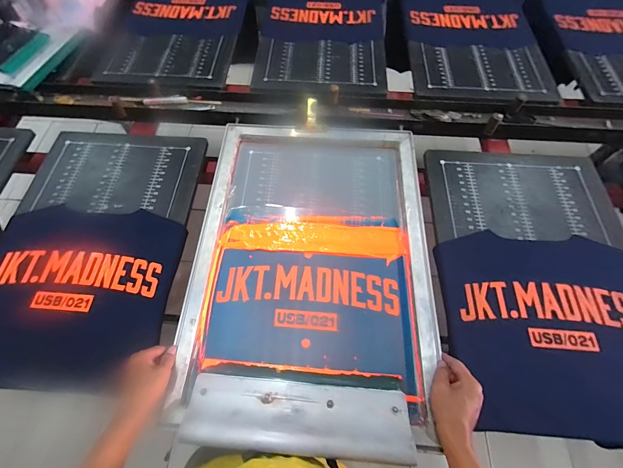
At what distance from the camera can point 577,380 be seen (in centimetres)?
56.7

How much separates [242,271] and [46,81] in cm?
81.3

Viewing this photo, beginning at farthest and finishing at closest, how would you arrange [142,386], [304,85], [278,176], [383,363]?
[304,85]
[278,176]
[383,363]
[142,386]

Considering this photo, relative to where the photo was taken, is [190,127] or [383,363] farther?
[190,127]

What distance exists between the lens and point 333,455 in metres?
0.452

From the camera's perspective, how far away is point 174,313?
23.81 inches

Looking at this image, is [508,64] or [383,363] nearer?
[383,363]

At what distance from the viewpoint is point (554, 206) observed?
0.716 m

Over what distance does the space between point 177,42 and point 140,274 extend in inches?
30.05

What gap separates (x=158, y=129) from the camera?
80.3cm

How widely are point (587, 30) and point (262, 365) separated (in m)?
1.357

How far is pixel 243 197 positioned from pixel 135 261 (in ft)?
0.873

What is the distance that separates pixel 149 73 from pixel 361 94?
62.6 centimetres

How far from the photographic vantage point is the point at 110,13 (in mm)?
1033

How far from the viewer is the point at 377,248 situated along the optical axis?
0.654 metres

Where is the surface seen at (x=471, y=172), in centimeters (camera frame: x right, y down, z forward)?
(37.6, -14.6, 75.2)

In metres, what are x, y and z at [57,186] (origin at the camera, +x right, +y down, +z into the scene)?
(-0.607, -0.114, 0.701)

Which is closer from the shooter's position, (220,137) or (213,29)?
(220,137)

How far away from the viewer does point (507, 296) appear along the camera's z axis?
0.625 m

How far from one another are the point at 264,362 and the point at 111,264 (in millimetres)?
376

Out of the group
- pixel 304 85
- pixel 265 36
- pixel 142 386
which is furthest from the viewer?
pixel 265 36

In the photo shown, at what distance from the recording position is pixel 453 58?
94.3cm

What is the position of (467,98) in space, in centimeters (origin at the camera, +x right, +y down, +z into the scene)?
(40.7, -35.8, 83.1)
